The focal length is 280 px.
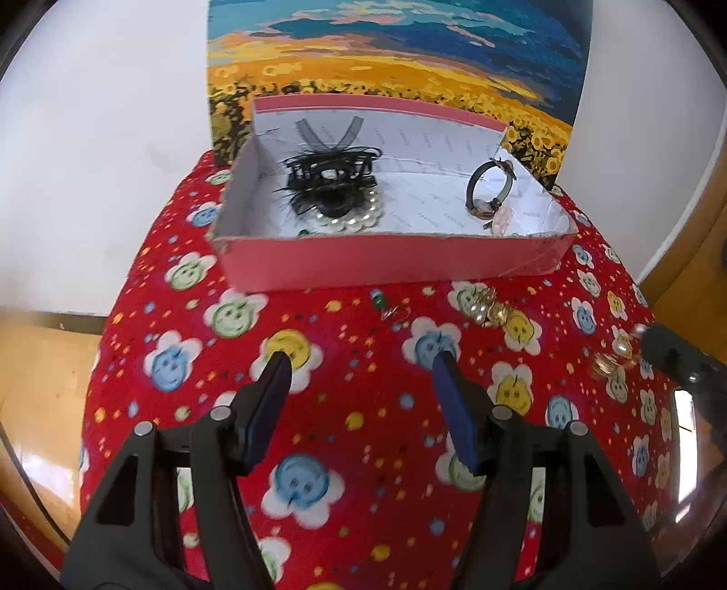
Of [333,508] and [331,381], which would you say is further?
[331,381]

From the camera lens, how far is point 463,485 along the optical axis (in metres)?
0.11

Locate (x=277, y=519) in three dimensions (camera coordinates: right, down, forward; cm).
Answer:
(-3.9, 11.0, 9.5)

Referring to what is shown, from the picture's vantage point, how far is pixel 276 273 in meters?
0.16

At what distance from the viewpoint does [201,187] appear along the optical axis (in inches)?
10.07

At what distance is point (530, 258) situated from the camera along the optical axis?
18.8 cm

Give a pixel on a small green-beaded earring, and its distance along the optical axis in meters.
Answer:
(387, 311), 0.177 meters

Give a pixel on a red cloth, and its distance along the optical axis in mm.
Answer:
(364,409), 138 mm

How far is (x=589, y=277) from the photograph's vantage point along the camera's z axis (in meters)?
0.22

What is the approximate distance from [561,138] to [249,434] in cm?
47.9

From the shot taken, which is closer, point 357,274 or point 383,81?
point 357,274

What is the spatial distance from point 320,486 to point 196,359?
0.10 m

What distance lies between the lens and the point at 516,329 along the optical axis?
0.18 meters

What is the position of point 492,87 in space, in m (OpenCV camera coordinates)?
(0.164, -0.247, 0.244)

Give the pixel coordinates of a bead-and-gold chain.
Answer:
(611,361)

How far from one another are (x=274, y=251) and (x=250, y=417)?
9.6 centimetres

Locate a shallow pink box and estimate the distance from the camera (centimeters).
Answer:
(386,259), 16.6 centimeters

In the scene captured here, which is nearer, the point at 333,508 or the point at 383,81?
the point at 333,508

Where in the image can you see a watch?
(489, 191)

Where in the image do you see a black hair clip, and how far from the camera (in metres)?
[332,175], 0.205 metres

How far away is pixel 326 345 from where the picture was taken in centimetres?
15.9

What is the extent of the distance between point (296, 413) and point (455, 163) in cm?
30.6

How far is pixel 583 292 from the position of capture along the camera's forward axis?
8.18 inches
